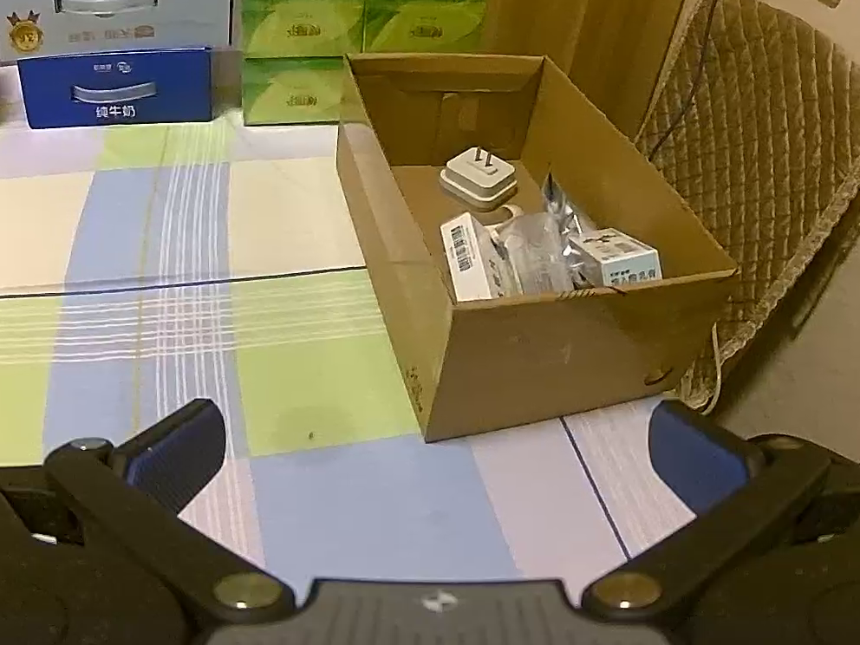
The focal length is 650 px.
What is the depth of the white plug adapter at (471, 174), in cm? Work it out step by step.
Real size ~ 7.1 cm
Edges: (447, 162), (511, 196)
Apparent size = sqrt((511 - 447)**2 + (196 - 162)**2) = 72 px
Depth = focal length * real size / apparent size = 650 * 7.1 / 72 = 64.1 cm
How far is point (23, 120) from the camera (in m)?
0.640
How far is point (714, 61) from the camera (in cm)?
90.3
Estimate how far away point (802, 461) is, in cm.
8.4
